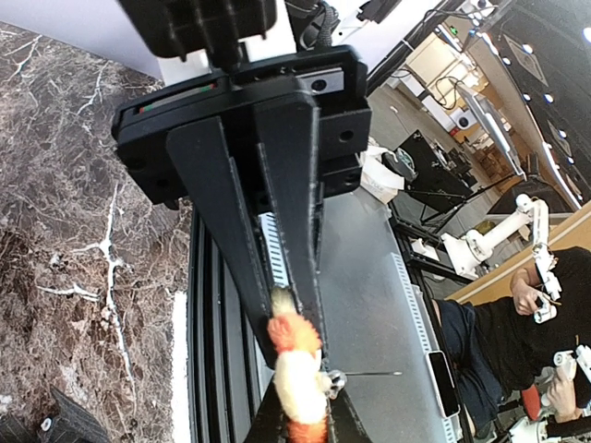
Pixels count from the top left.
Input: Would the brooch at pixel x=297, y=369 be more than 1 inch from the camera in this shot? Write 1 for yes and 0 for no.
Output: 1
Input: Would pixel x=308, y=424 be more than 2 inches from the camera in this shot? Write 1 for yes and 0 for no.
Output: 1
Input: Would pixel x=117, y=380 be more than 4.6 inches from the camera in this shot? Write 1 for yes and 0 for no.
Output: 1
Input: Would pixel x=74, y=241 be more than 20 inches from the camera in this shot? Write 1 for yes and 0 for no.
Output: 0
